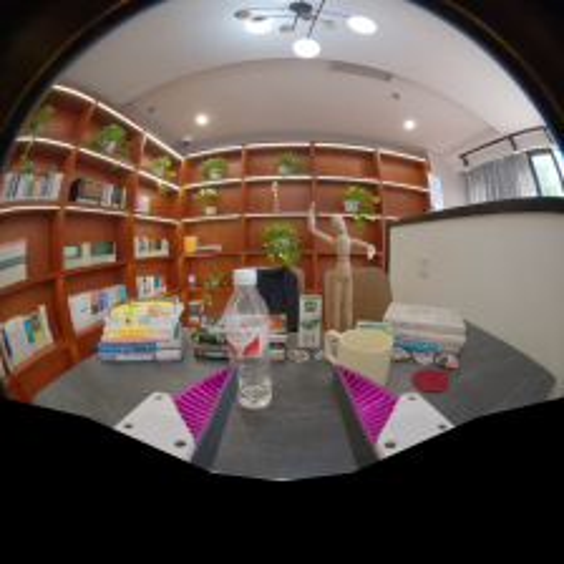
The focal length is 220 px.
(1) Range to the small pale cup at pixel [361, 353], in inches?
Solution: 11.2 inches
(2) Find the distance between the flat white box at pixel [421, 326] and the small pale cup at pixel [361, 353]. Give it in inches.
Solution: 11.4 inches
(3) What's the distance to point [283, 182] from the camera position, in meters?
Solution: 2.427 meters
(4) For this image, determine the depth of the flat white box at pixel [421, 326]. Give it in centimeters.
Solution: 45.6 centimeters
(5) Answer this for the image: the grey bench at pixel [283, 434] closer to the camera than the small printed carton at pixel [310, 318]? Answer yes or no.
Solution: yes
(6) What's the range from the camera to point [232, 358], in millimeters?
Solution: 292 millimeters
